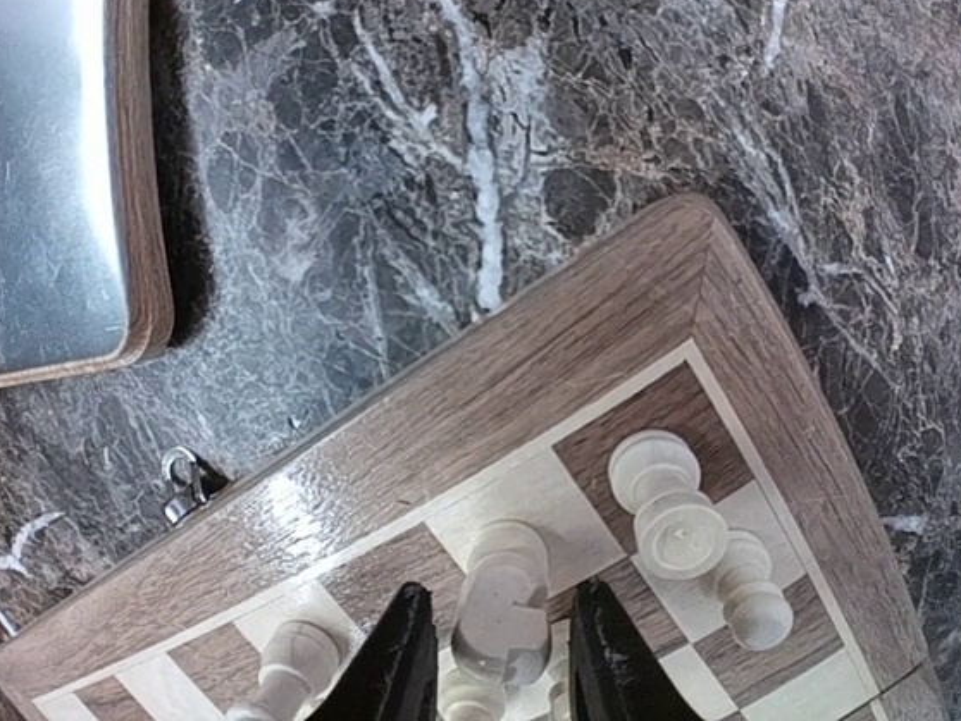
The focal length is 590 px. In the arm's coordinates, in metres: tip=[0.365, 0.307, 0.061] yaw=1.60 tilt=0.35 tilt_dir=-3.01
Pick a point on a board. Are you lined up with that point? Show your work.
Board: at (483, 386)
Going straight down, the gripper lands at: (503, 609)
Error right in the picture ≈ -0.004 m
Error up in the picture ≈ 0.036 m
Picture right, in the arm's axes = (cos(yaw), sin(yaw)) = (cos(1.60), sin(1.60)) = (-0.029, 1.000)
Picture up, in the arm's axes = (-sin(yaw), cos(yaw)) = (-1.000, -0.029)
Move = error right · picture right + error up · picture up = -0.004 · (-0.029, 1.000) + 0.036 · (-1.000, -0.029) = (-0.036, -0.005) m
New position = tip + move = (0.365, 0.307) + (-0.036, -0.005) = (0.329, 0.302) m
Length of the move = √((-0.036)² + (-0.005)²) = 0.036 m
Lined up (within 0.02 m)? 0.036 ≥ 0.02, so no
